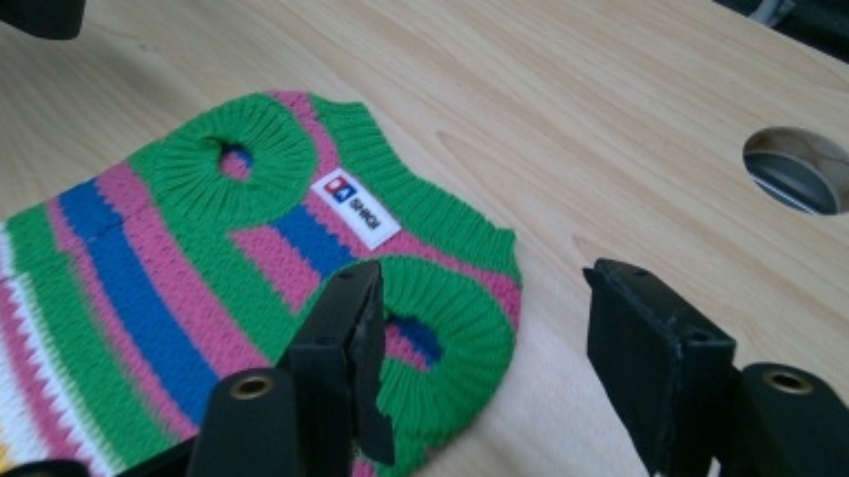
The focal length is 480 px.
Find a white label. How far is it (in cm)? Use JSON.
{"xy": [360, 211], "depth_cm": 17.9}
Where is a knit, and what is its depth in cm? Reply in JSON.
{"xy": [151, 278], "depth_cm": 16.7}
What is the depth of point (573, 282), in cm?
17.9
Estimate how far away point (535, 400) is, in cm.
15.5
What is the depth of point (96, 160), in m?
0.20
